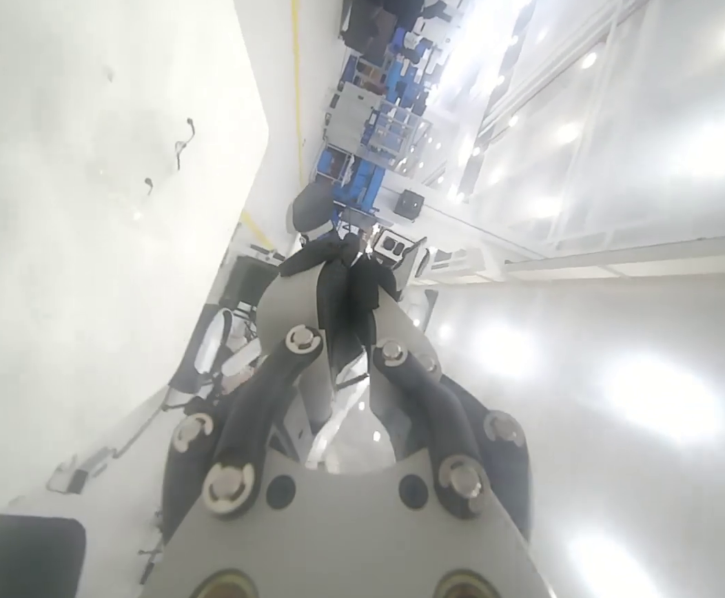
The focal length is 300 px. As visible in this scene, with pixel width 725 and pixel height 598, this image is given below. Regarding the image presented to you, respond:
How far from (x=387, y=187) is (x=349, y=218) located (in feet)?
3.89

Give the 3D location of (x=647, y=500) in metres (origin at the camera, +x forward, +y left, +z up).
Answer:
(5.107, -4.347, -3.032)

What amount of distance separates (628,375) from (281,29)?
712.6 cm

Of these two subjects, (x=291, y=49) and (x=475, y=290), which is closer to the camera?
(x=291, y=49)

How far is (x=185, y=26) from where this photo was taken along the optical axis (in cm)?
27.5

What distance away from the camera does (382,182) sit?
7.14m

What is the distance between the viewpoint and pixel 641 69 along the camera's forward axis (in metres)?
6.13

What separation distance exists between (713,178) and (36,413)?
798.5cm

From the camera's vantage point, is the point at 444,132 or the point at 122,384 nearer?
the point at 122,384

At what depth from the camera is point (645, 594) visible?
493.0cm

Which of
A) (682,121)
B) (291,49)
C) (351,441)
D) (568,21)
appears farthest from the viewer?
(351,441)

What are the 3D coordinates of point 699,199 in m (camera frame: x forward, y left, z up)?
(5.177, -5.670, 1.712)

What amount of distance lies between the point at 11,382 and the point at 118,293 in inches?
4.84

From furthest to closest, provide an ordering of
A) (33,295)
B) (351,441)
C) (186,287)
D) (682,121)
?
(351,441) > (682,121) > (186,287) > (33,295)

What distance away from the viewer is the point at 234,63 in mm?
391

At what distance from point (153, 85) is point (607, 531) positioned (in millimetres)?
7744

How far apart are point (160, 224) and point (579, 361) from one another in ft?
25.23

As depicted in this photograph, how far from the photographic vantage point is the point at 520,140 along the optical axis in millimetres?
8240

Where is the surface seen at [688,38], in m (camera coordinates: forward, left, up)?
(5.558, -6.189, 4.987)

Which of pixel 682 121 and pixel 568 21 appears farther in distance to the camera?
pixel 568 21

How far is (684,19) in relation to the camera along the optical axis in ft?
18.46

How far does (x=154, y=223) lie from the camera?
36.0cm

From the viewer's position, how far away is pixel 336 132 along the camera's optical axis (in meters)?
5.64
